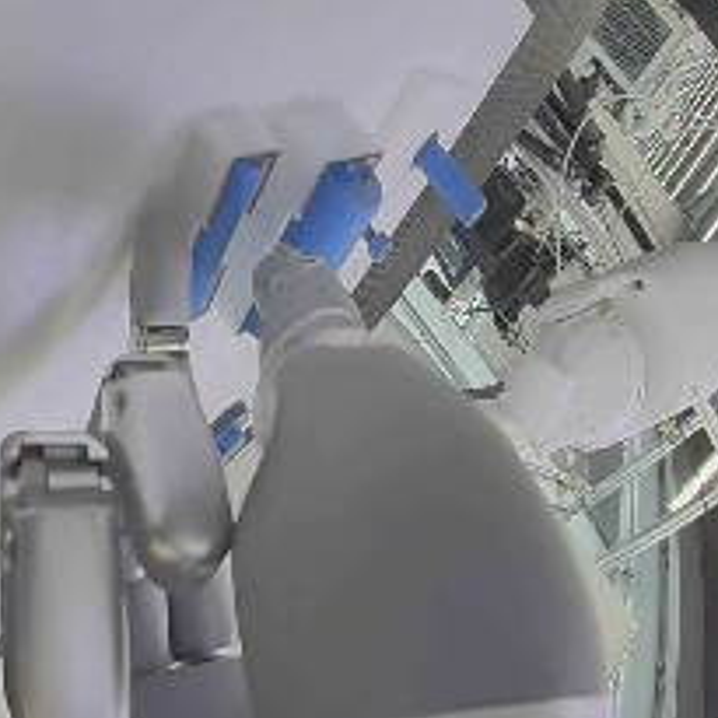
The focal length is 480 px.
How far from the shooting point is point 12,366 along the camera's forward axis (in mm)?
97

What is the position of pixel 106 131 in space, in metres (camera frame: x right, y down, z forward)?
(-0.048, -0.037, 0.080)

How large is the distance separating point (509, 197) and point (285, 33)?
5.726ft

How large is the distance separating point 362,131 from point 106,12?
0.10 metres

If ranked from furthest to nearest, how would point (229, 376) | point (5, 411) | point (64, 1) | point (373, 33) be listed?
point (229, 376) > point (373, 33) > point (5, 411) > point (64, 1)

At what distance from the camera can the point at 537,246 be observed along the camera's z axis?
1654 millimetres

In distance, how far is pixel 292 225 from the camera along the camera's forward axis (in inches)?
5.53

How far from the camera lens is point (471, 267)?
1983mm

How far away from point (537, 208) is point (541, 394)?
1.50 metres

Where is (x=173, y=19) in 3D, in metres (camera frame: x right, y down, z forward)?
(-0.033, -0.053, 0.076)

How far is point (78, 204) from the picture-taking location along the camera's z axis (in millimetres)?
86

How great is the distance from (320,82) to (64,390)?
0.11 metres

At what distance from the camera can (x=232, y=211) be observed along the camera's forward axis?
113mm

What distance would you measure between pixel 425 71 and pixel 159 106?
0.464ft

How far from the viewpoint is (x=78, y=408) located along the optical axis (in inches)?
5.46

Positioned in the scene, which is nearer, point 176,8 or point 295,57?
point 176,8

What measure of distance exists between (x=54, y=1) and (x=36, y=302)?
0.06 meters

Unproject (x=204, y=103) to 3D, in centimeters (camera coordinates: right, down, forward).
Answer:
(-3.4, -4.8, 9.9)

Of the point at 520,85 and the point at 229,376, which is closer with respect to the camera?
the point at 229,376

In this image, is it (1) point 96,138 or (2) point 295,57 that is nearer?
(1) point 96,138

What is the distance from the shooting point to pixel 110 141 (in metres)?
0.08

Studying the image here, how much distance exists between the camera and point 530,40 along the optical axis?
0.32m

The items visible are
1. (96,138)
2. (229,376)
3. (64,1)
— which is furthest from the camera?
(229,376)
